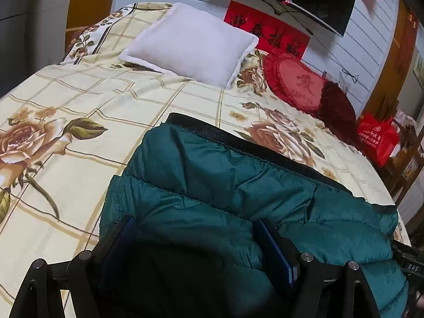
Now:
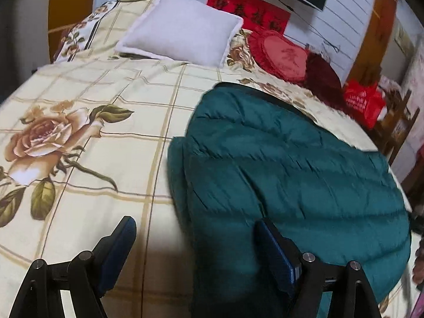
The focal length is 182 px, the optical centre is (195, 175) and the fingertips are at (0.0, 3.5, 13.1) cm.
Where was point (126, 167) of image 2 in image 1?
[75, 194]
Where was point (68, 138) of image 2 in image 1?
[37, 149]
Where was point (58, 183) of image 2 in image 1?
[13, 196]
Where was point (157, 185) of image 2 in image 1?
[97, 223]
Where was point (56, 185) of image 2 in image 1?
[12, 199]
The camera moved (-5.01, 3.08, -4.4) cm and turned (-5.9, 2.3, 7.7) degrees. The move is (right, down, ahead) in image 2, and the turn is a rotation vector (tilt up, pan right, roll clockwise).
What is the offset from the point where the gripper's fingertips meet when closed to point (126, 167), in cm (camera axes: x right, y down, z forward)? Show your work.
Match in image 1: (75, 194)
Lens distortion: too large to triangulate
Depth: about 20.2 cm
Right of the camera: about -8.0 cm
Down from the camera: about -0.9 cm
Offset = (right, down, depth) - fingertips = (-8.0, -0.9, 20.2) - (0.0, 3.5, 13.1) = (-8.0, -4.4, 7.1) cm
Would the fingertips close on that exact spot? no
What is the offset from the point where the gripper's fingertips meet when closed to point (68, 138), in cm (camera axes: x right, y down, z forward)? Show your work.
Match in image 1: (37, 149)
Lens distortion: too large to triangulate
Depth: about 21.4 cm
Right of the camera: about -18.4 cm
Down from the camera: about -5.3 cm
Offset = (right, down, depth) - fingertips = (-18.4, -5.3, 21.4) - (0.0, 3.5, 13.1) = (-18.4, -8.8, 8.3) cm
Would the fingertips close on that exact spot? no
